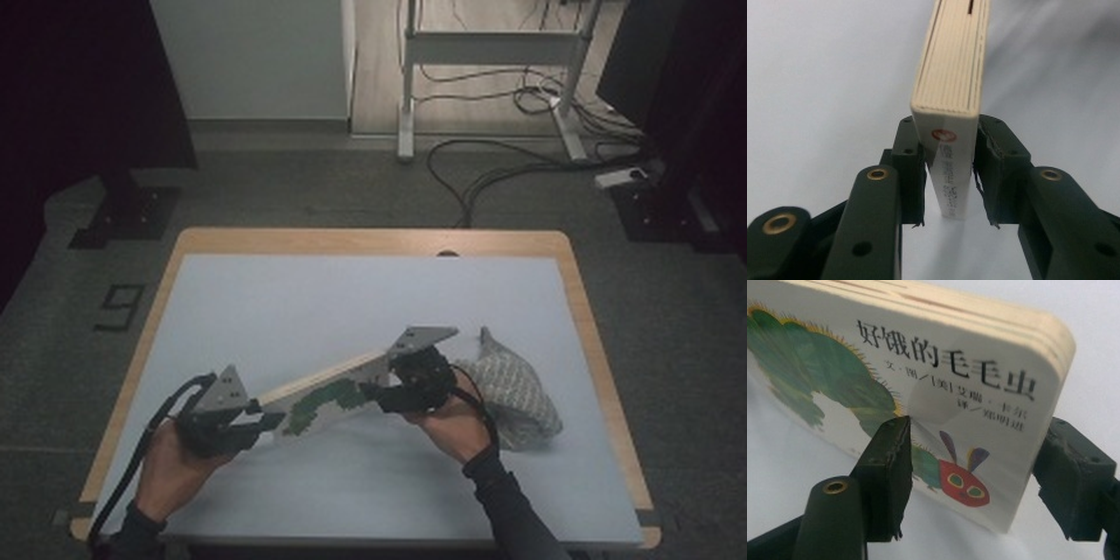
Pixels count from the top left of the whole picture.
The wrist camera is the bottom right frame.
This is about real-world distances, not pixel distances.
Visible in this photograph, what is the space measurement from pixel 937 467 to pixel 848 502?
0.06 m

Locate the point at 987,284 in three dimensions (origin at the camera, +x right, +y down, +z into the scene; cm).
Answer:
(5.8, -14.4, 29.1)

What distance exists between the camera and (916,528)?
16.3 cm

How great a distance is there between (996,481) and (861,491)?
0.156 ft

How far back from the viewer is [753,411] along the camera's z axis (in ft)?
0.76

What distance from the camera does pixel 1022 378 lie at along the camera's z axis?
59mm

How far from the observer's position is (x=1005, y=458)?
8.4cm

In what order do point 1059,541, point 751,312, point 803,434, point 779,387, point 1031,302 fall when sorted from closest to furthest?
point 751,312
point 1059,541
point 779,387
point 803,434
point 1031,302

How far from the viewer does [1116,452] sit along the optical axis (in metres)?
0.17

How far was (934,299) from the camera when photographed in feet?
0.21

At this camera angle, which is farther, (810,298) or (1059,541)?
(1059,541)

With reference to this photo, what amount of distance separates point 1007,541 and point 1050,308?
0.21 meters

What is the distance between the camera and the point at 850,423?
0.15 meters

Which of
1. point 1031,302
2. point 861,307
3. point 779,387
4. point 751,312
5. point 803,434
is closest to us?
point 861,307

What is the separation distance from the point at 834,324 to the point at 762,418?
0.592 feet

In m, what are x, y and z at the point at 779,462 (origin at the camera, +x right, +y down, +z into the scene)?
(-0.108, 0.030, 0.201)

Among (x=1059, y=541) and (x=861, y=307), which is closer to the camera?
(x=861, y=307)

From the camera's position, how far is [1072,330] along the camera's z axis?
0.783 ft

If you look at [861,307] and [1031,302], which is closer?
[861,307]

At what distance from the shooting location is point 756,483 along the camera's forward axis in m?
0.19

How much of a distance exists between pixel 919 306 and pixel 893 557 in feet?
0.46

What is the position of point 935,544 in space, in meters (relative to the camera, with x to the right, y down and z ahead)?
(0.001, 0.070, 0.157)

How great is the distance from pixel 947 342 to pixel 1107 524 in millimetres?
60
